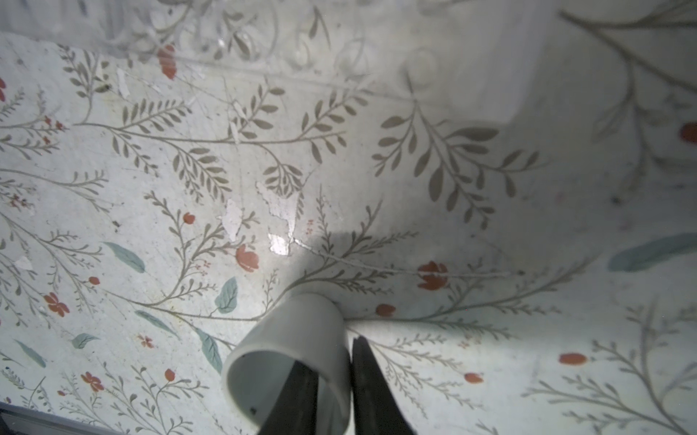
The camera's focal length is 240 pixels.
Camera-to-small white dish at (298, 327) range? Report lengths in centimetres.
About 8.4 centimeters from the camera.
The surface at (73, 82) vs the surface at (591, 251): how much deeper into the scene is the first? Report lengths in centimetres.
Something like 2.5 centimeters.
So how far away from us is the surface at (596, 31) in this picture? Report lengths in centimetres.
It's 6.5 centimeters away.
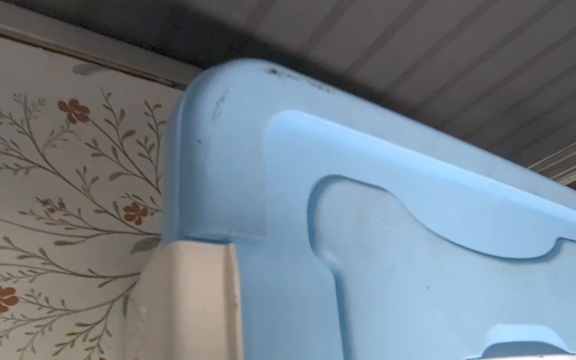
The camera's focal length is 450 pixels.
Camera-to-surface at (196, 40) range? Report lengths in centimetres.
About 40.8 centimeters from the camera.
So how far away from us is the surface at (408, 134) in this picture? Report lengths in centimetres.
It's 20.3 centimeters away.
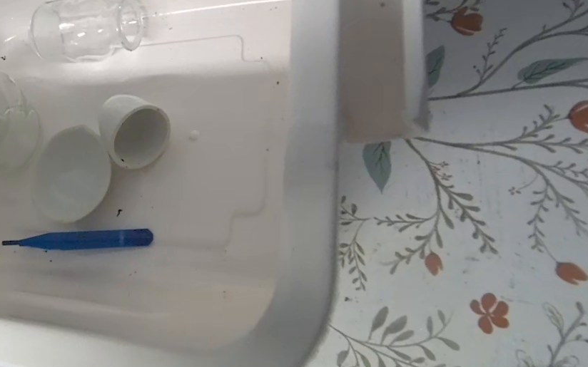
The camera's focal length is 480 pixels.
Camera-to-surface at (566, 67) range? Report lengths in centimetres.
About 29.4 centimeters from the camera.
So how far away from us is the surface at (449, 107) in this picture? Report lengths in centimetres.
It's 29.9 centimeters away.
